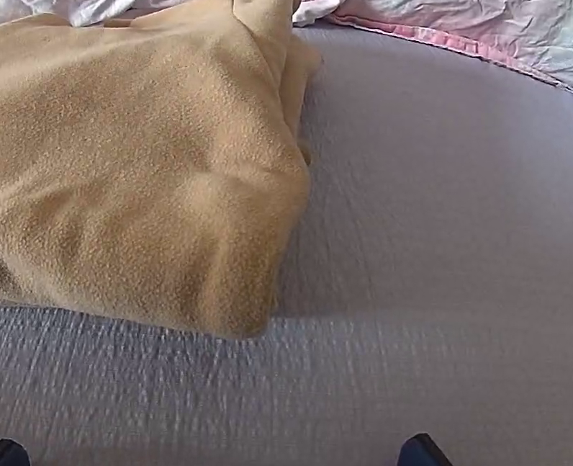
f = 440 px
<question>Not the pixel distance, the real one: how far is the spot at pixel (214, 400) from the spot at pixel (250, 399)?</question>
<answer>Roughly 1 cm.</answer>
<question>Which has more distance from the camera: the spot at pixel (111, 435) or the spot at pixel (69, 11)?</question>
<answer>The more distant is the spot at pixel (69, 11).</answer>
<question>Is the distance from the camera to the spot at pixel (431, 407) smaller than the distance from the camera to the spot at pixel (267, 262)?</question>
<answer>No.</answer>
